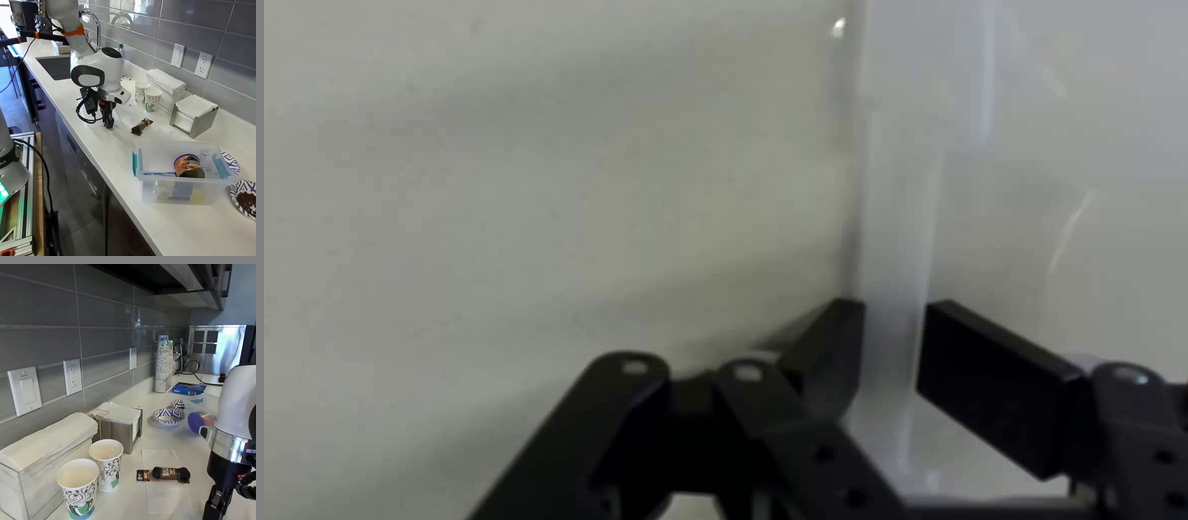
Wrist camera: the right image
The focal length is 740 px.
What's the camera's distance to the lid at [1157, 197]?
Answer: 16.8 centimeters
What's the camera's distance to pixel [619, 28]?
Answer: 13.6 centimeters
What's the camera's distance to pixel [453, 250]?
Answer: 14.4 centimeters
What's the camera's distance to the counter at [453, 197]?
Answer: 14.1 centimeters
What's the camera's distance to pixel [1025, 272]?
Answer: 16.8 centimeters
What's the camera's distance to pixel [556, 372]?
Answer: 15.7 centimeters
